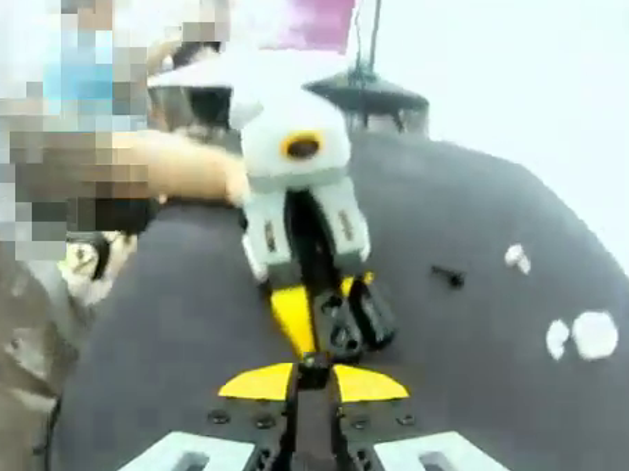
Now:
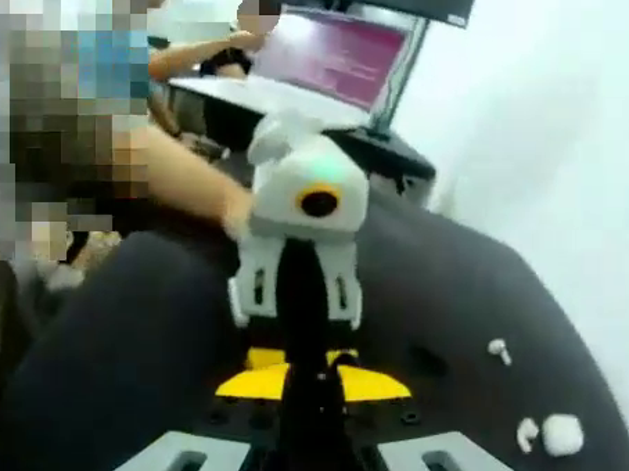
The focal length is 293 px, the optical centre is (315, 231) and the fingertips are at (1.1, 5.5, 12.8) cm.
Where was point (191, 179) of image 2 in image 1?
[185, 162]
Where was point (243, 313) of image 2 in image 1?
[260, 264]
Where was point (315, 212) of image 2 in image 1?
[300, 157]
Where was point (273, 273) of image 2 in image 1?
[280, 223]
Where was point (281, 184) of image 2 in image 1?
[264, 140]
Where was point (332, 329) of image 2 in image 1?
[343, 262]
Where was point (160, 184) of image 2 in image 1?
[158, 178]
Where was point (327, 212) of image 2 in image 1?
[312, 154]
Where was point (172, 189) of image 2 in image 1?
[171, 178]
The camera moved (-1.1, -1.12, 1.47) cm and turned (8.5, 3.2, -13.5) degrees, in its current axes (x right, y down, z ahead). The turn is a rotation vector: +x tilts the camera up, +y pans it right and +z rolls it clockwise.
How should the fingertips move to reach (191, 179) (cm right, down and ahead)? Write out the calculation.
In image 1: (185, 162)
Lens distortion: too large to triangulate
Depth ≈ 26.9 cm
Right of the camera ≈ -12.2 cm
Down from the camera ≈ -5.2 cm
Offset = (right, down, depth) - fingertips = (-12.2, -5.2, 26.9) - (1.1, 5.5, 12.8) = (-13.3, -10.7, 14.1) cm
Is that point where the fingertips would close? no
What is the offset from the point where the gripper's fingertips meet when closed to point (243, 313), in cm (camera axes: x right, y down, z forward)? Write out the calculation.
In image 1: (260, 264)
Lens distortion: too large to triangulate
Depth ≈ 17.1 cm
Right of the camera ≈ -4.4 cm
Down from the camera ≈ 5.0 cm
Offset = (right, down, depth) - fingertips = (-4.4, 5.0, 17.1) - (1.1, 5.5, 12.8) = (-5.5, -0.5, 4.3) cm
Is that point where the fingertips would close? no
